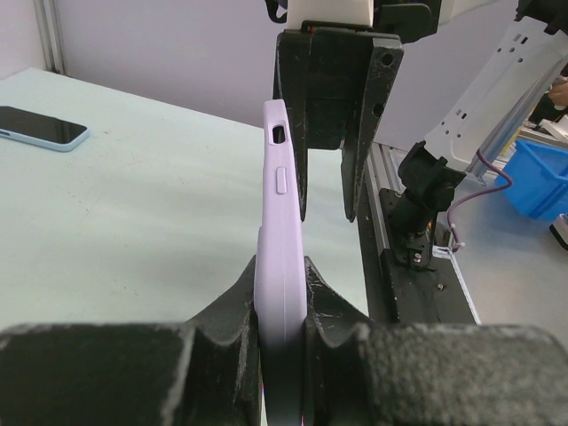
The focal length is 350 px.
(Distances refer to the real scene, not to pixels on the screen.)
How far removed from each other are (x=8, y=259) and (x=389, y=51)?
1.431 feet

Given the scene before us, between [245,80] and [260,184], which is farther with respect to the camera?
[245,80]

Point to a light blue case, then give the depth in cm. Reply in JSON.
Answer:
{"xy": [40, 127], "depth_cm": 55.6}

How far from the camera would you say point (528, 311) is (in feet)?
1.734

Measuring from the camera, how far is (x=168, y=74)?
776mm

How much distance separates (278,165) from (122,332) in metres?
0.103

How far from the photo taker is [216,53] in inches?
29.27

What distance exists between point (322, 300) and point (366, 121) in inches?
7.14

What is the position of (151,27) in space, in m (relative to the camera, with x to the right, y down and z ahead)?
(-0.284, -0.392, 0.718)

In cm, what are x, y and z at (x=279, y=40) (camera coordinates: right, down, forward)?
(-0.5, -11.4, 22.4)

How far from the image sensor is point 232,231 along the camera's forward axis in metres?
0.503

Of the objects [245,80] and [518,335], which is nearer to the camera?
[518,335]

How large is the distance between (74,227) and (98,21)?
517 mm

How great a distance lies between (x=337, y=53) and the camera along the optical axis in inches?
9.30

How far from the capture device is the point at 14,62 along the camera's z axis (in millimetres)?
677

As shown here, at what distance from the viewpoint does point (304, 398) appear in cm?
8.9

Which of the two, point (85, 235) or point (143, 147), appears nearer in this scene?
point (85, 235)

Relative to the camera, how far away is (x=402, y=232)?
0.579 m

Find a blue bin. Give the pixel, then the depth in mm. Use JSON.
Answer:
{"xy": [543, 182], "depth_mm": 702}
